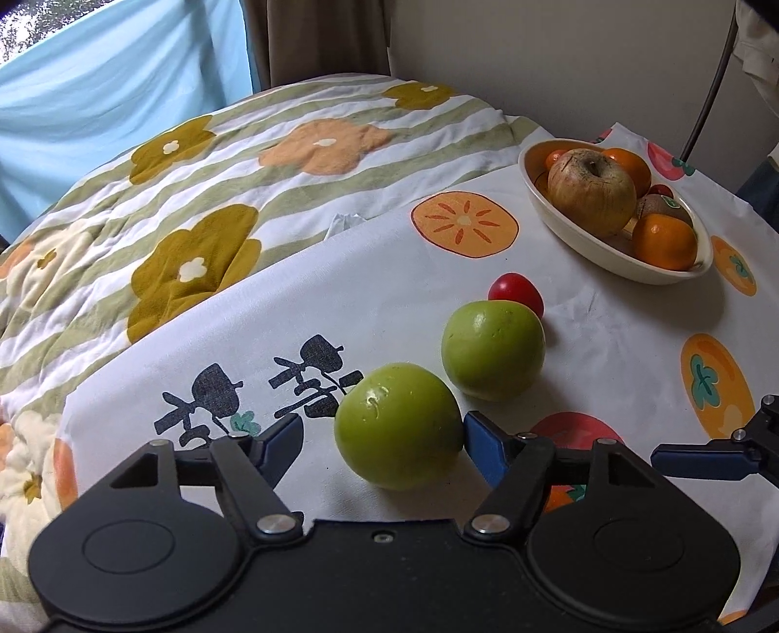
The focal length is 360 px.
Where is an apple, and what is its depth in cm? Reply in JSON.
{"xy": [398, 425], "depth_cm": 12.9}
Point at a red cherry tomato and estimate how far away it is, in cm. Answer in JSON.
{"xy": [510, 287], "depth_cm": 20.7}
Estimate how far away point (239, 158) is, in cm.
70.9
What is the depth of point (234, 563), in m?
0.049
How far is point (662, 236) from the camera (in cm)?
20.6
